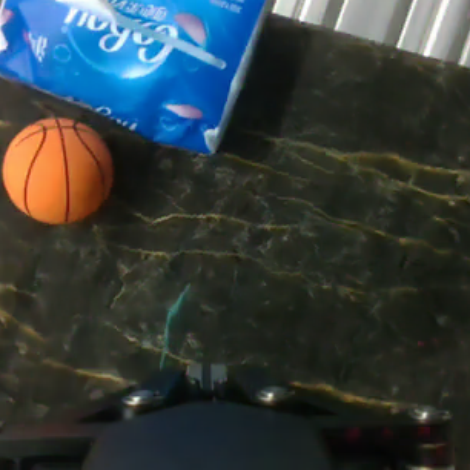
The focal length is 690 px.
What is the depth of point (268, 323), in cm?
42.5
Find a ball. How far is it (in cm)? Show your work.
Pixel: (56, 160)
Opposite edges: (3, 171), (111, 171)
Apparent size = 111 - 3 = 108 px
True size: about 5.7 cm
Depth = focal length * true size / apparent size = 690 * 5.7 / 108 = 36.4 cm
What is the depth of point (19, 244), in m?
0.426
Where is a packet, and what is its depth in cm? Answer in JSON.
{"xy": [125, 33], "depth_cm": 37.0}
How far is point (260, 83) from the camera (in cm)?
42.7
